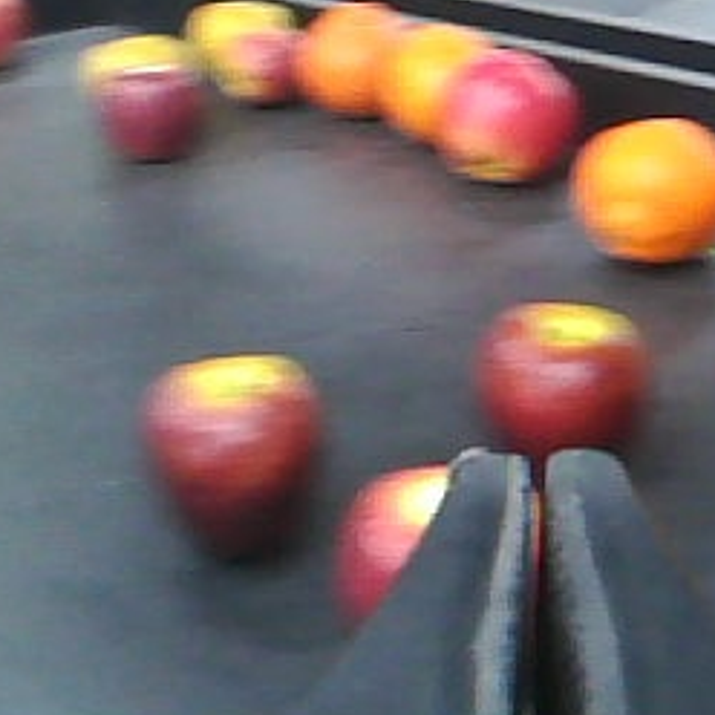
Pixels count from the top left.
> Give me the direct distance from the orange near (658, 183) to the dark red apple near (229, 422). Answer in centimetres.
About 36.8 centimetres, straight-line.
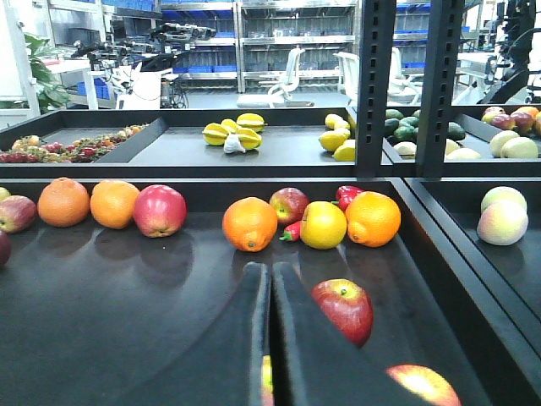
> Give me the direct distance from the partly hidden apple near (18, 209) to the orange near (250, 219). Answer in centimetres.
About 45.7 centimetres, straight-line.
